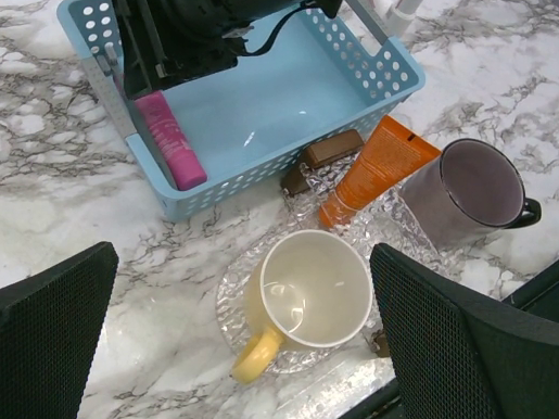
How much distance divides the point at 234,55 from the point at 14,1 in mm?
285

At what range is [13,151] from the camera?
0.37 metres

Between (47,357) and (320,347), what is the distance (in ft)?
0.65

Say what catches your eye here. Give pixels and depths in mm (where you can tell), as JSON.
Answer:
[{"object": "pink tube", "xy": [168, 137], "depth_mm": 388}, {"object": "clear tray", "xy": [238, 297]}, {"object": "toothpaste", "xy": [378, 167], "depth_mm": 323}]

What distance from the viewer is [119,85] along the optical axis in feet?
1.33

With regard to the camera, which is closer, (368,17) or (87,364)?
(87,364)

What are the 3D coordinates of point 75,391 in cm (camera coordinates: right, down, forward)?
(-5.8, 5.1, 11.8)

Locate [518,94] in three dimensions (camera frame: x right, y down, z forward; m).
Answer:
(0.331, -0.159, 0.595)

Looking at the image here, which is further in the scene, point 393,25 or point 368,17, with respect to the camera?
point 393,25

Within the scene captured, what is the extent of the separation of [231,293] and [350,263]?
4.67 inches

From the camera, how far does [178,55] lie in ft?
0.94

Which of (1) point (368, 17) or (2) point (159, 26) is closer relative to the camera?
(2) point (159, 26)

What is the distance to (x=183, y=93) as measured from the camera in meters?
0.44

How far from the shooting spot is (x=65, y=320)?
0.11 meters

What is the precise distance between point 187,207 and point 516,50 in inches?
22.16

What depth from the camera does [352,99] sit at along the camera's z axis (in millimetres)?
502

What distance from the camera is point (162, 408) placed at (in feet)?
1.08

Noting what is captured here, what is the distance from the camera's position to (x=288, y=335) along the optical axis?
0.892 feet
